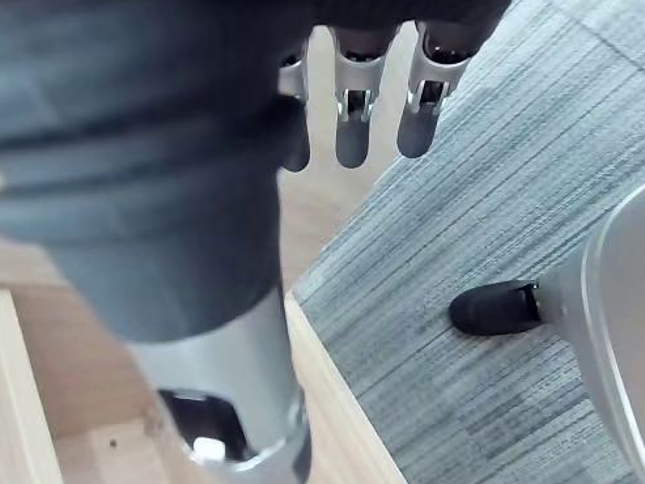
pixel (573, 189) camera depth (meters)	0.545
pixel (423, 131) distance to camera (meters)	0.173
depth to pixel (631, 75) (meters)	0.536
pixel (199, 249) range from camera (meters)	0.060
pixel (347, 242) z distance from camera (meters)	0.682
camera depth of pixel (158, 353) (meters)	0.066
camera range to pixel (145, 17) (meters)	0.043
